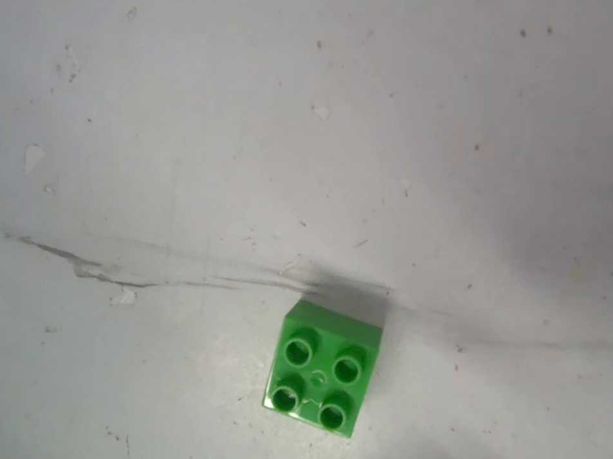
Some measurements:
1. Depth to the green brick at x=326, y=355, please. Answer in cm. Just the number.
13.9
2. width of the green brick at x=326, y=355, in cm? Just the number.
3.1
